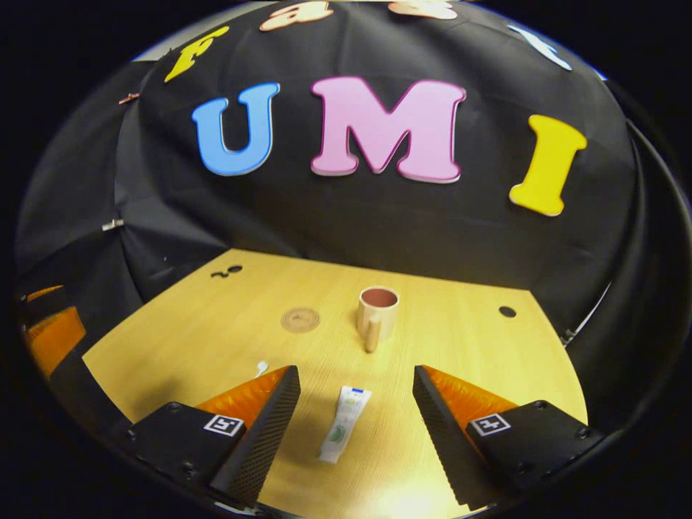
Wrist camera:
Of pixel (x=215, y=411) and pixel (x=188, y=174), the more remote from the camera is pixel (x=188, y=174).
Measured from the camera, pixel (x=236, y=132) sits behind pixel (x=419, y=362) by 137 millimeters.
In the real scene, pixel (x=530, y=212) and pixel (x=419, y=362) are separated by 517 millimeters, point to point.
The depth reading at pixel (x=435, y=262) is 637 millimeters.
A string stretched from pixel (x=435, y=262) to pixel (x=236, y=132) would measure 719 millimeters.
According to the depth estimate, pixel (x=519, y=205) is 464 millimeters from the camera.
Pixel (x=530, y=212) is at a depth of 461 millimeters.
